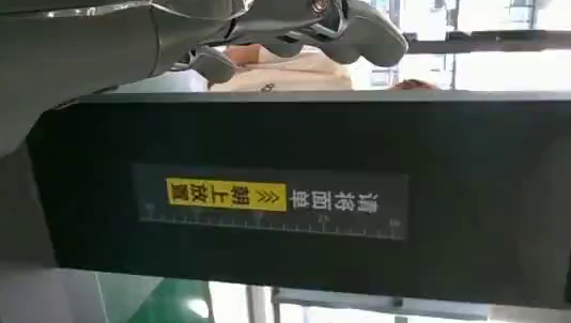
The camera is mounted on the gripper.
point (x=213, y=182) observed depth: 14in
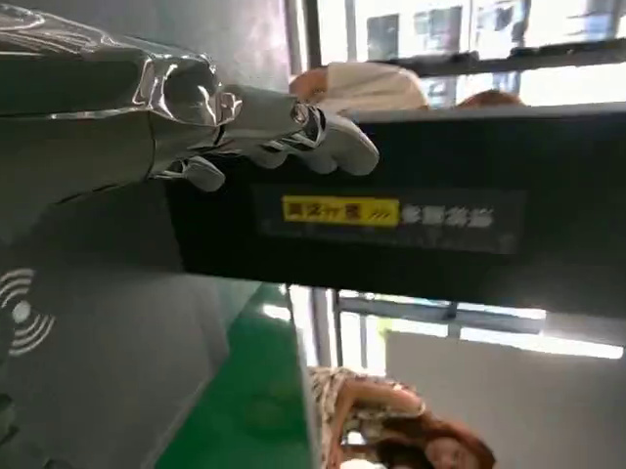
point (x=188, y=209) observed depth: 15in
